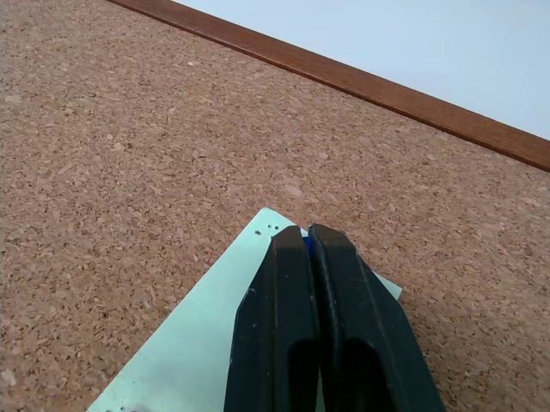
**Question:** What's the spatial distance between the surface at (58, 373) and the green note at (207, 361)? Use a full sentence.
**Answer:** Measured point to point, the surface at (58, 373) and the green note at (207, 361) are 3.7 cm apart.

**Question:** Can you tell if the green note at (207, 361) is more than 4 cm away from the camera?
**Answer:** yes

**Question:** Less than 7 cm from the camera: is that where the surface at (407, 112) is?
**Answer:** no

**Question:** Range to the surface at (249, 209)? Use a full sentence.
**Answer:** The camera sees the surface at (249, 209) at a depth of 11.3 cm.

